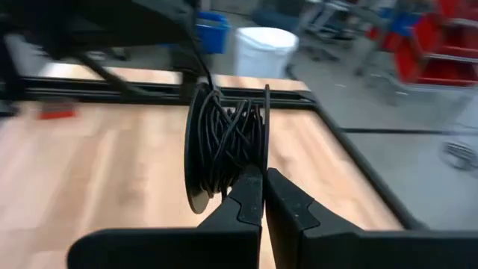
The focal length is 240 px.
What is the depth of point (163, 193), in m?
0.41
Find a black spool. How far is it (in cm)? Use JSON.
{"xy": [198, 169], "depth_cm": 11.9}
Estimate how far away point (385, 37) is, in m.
2.97
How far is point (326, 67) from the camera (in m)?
3.23
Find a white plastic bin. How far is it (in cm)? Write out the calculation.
Pixel: (266, 45)
Edge pixels: (235, 50), (292, 54)
Size in pixels = √((292 - 235)² + (54 - 50)²) = 57 px
Actual size ≈ 41.9 cm
Depth = focal length × actual size / size in pixels = 240 × 41.9 / 57 = 176.4 cm
